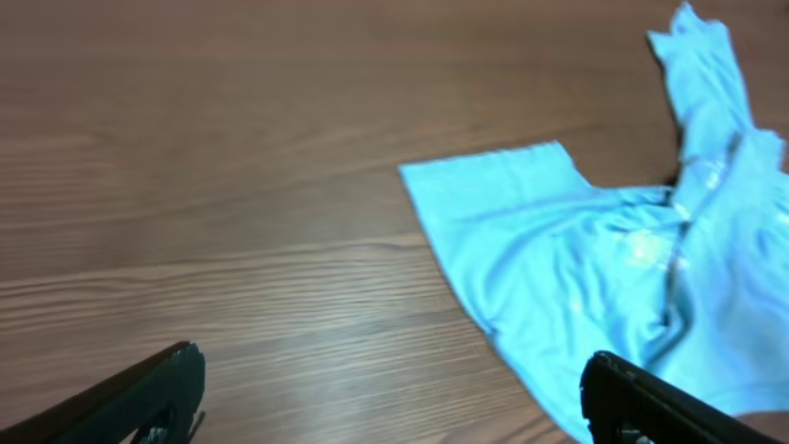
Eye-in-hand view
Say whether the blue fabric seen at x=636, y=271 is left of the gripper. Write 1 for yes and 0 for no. 0
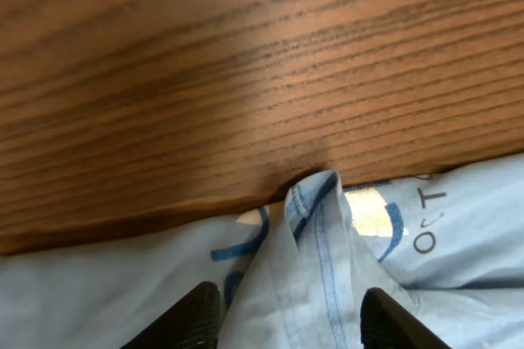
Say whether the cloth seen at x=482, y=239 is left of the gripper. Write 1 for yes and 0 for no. 0
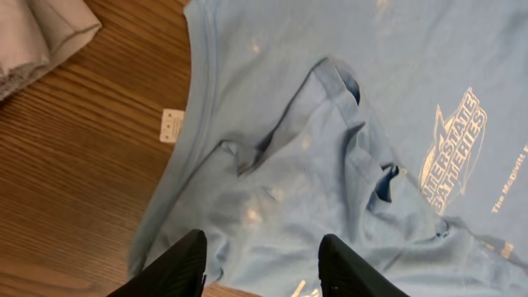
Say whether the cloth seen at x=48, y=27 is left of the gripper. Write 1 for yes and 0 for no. 1
